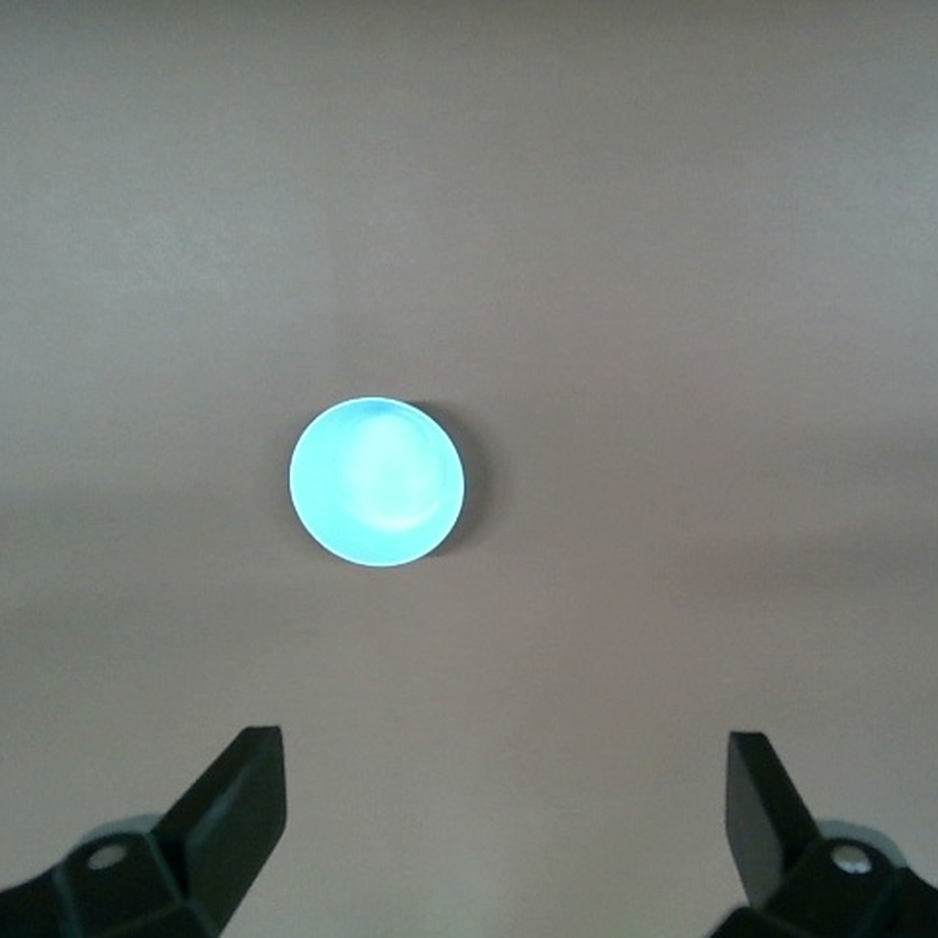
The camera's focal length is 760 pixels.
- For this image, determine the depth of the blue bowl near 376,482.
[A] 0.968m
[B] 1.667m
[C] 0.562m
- C
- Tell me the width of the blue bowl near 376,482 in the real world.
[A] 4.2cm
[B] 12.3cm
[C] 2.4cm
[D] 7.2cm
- B
